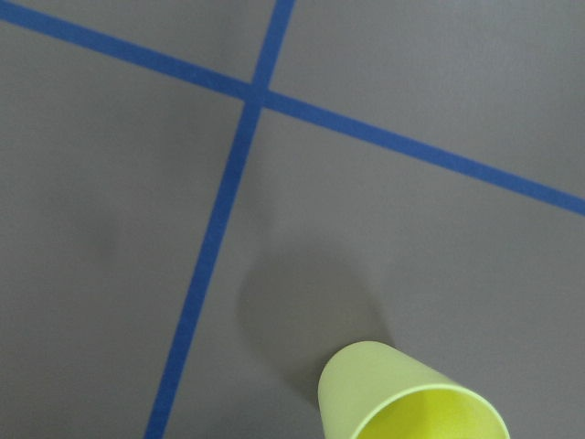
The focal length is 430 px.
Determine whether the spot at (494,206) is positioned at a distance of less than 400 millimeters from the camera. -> Yes
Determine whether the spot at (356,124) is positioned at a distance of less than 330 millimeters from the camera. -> Yes
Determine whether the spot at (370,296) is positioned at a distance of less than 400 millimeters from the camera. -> Yes
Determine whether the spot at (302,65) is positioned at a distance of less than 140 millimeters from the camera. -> No
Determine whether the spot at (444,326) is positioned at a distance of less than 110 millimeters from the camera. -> No
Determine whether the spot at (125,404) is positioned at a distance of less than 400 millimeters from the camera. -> Yes
